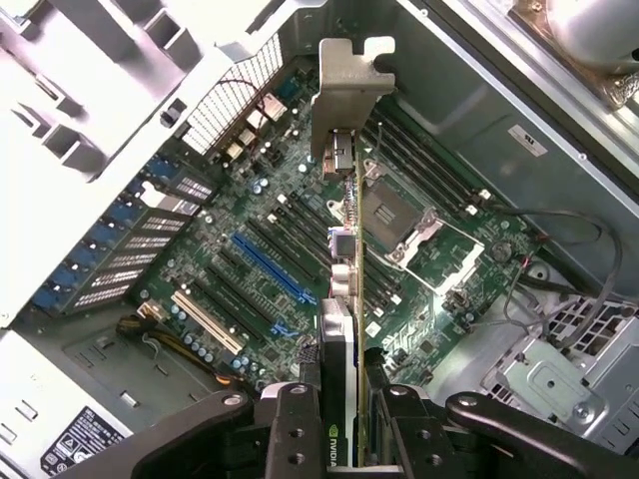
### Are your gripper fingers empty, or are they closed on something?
They are closed on a graphics card.

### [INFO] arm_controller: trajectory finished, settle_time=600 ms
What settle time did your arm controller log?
600 ms

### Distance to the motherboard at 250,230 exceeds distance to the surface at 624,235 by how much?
About 10.4 centimetres.

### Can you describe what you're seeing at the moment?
My black gripper is holding an NVIDIA graphics card edge-on above a green motherboard inside an open computer case.

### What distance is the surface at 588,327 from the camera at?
Depth: 32.5 centimetres.

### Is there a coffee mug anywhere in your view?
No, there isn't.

